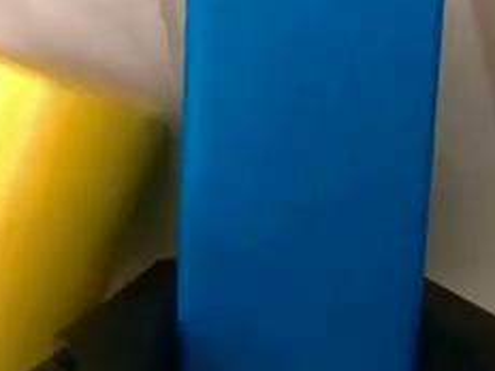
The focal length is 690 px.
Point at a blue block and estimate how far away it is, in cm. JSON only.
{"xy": [308, 186], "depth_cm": 8.2}
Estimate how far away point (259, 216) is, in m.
0.082
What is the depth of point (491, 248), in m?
0.112
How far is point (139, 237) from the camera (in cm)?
11.0
